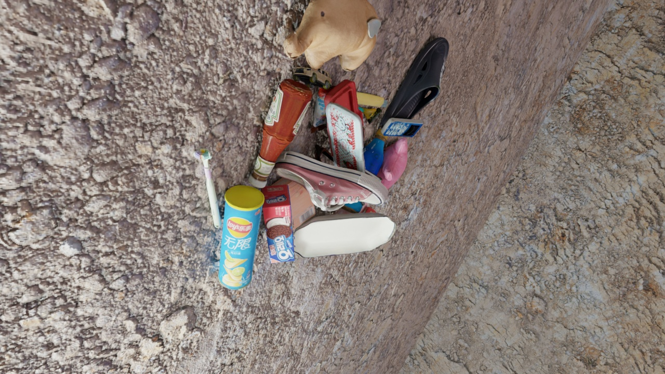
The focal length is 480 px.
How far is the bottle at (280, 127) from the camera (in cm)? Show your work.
Edge pixels: (298, 81), (254, 187)
Real span across the view: about 20.6 cm
Span in pixels = sqrt((298 - 254)^2 + (187 - 81)^2) = 115 px
Distance = focal length * real span / span in pixels = 480 * 20.6 / 115 = 86.0 cm
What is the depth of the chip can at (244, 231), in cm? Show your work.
Edge pixels: (246, 185), (229, 289)
Real span across the view: about 20.3 cm
Span in pixels = sqrt((246 - 229)^2 + (289 - 185)^2) = 105 px
Distance = focal length * real span / span in pixels = 480 * 20.3 / 105 = 92.8 cm
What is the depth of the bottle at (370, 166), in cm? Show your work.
Edge pixels: (380, 129), (351, 211)
Real span across the view: about 21.4 cm
Span in pixels = sqrt((380 - 351)^2 + (211 - 129)^2) = 87 px
Distance = focal length * real span / span in pixels = 480 * 21.4 / 87 = 118.1 cm
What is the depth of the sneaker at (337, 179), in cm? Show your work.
Edge pixels: (274, 167), (387, 198)
Real span across the view: about 23.3 cm
Span in pixels = sqrt((387 - 274)^2 + (198 - 167)^2) = 117 px
Distance = focal length * real span / span in pixels = 480 * 23.3 / 117 = 95.6 cm
